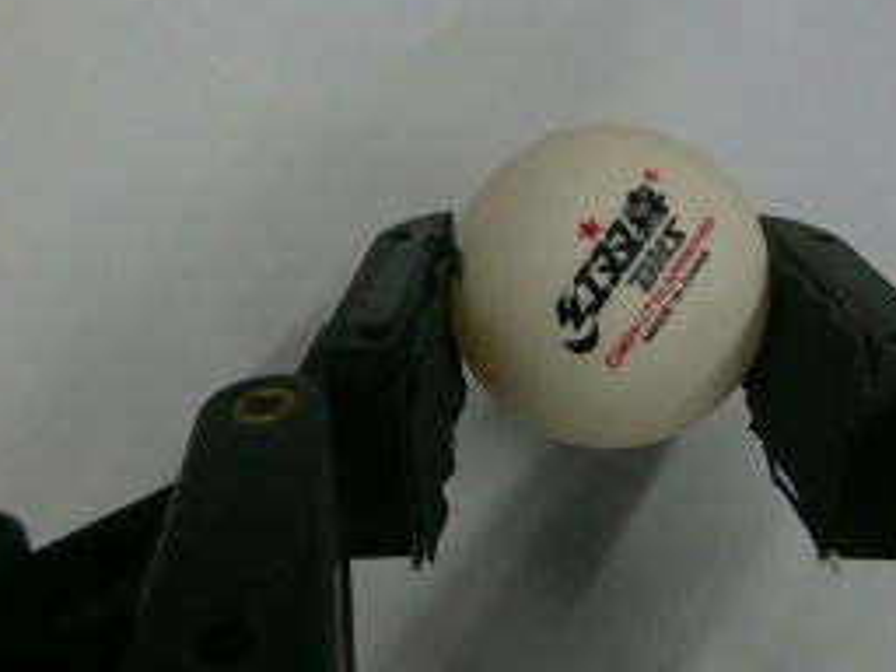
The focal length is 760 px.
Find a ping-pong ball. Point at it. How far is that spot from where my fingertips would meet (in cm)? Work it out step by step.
Where the fingertips would meet: pixel (596, 303), depth: about 11.4 cm
Ping-pong ball: pixel (610, 288), depth: about 6.9 cm
Forward = object depth - fingertip depth = 6.9 - 11.4 = -4.5 cm
Right of the fingertips: about -0.3 cm
Down from the fingertips: about -0.4 cm
Total distance = sqrt(forward^2 + right^2 + down^2) = sqrt((-4.5)^2 + (-0.3)^2 + (-0.4)^2) = 4.5 cm
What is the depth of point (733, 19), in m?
0.153
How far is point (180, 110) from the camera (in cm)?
14.2
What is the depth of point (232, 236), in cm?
13.3
